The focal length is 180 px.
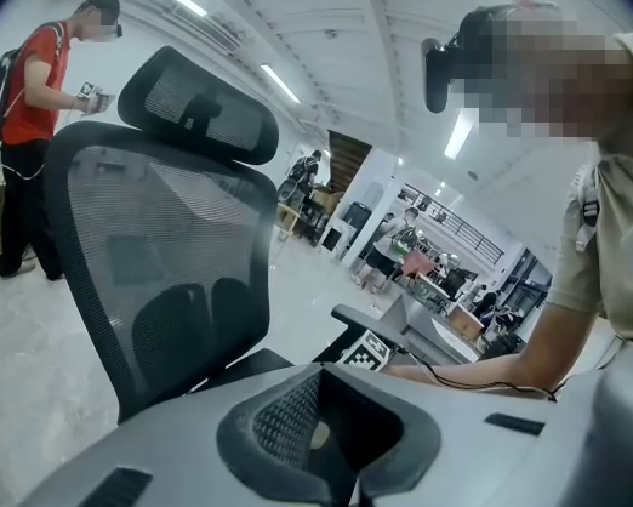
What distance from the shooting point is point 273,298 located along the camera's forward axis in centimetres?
162.4

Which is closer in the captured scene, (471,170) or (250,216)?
(250,216)

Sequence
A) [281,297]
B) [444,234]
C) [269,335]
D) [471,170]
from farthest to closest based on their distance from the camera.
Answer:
[444,234]
[471,170]
[281,297]
[269,335]

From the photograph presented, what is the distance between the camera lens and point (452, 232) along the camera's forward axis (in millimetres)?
4516

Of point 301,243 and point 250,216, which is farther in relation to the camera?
point 301,243

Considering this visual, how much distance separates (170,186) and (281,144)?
557.1 cm

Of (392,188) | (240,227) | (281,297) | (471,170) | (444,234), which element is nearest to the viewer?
(240,227)

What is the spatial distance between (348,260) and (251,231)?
3713 mm

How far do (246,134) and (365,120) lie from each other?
4.138 metres

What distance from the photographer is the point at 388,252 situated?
3314 mm

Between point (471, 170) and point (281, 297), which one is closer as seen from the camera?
point (281, 297)

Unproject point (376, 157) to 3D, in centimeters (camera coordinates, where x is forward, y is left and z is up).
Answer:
(413.4, -145.4, 238.9)

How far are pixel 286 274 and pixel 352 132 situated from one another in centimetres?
380.5

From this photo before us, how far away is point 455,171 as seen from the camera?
2.970m

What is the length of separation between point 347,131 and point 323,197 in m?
1.737

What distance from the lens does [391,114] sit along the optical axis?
8.253ft

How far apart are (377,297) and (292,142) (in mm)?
4926

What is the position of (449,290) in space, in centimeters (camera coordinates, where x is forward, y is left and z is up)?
(373.7, -318.8, -83.6)

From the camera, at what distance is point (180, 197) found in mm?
289

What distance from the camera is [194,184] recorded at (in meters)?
0.314

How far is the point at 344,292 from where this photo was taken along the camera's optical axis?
8.685 feet

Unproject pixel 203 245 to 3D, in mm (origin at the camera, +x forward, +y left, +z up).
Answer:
(344, 234, 20)

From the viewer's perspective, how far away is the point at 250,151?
1.299ft
